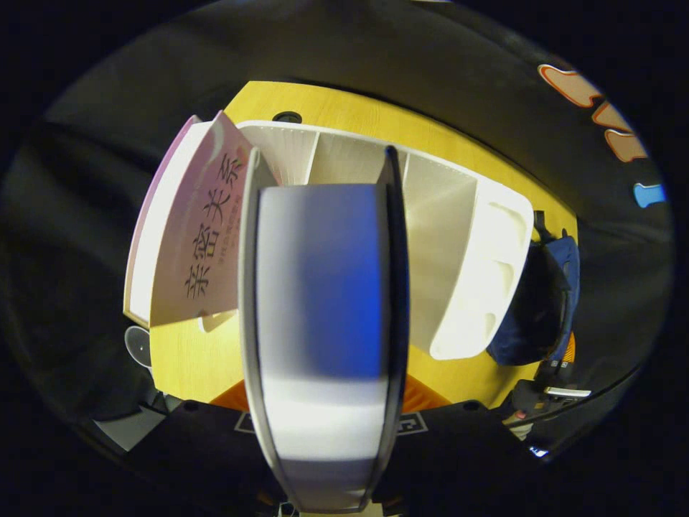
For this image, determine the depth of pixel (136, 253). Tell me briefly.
It's about 103 mm away.
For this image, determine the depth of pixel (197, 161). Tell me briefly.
It's about 114 mm away.
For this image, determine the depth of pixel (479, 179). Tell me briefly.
It's about 209 mm away.
